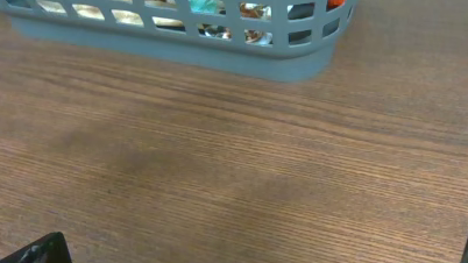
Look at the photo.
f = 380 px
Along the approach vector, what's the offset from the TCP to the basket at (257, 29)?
0.191 meters

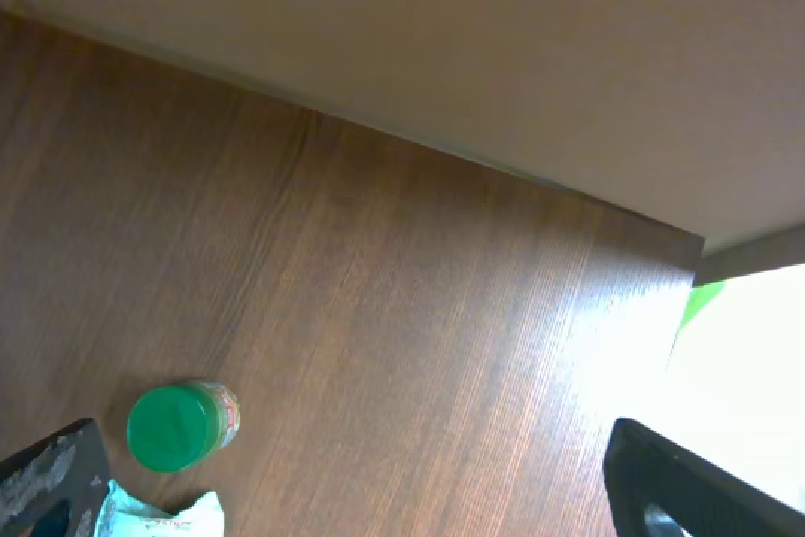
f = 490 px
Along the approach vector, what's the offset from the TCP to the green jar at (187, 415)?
0.219 meters

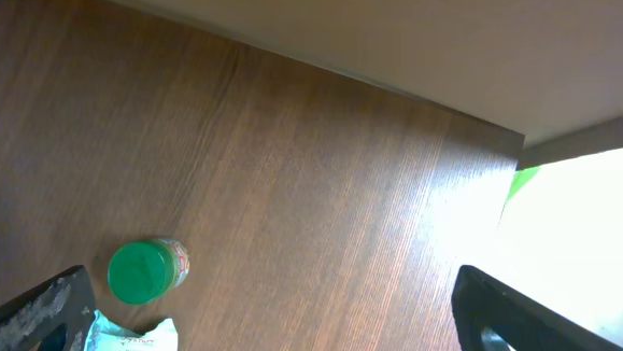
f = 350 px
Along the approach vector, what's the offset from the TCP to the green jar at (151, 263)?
0.219 meters

